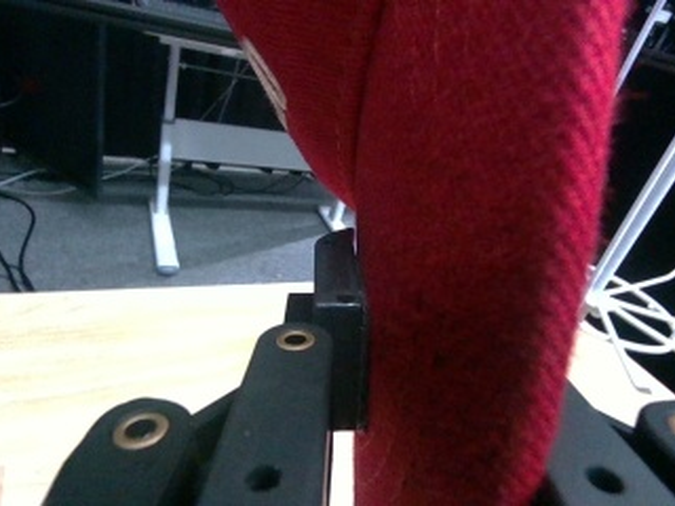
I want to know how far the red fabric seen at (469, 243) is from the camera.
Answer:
About 57mm.
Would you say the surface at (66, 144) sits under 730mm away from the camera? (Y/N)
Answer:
N.
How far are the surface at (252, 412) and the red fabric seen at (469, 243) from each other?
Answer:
About 36mm.
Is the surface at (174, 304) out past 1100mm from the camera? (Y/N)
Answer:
N.
